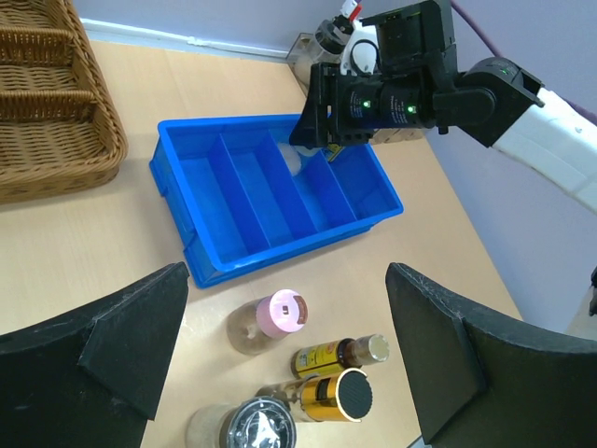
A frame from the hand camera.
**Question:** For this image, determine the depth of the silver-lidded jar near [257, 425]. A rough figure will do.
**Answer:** about 12 in

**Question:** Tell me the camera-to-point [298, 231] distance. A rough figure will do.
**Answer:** about 21 in

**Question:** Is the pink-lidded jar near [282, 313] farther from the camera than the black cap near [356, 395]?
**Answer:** yes

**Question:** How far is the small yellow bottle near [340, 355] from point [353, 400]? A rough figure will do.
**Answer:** about 3 in

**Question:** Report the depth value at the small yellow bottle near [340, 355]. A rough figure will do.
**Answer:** about 16 in

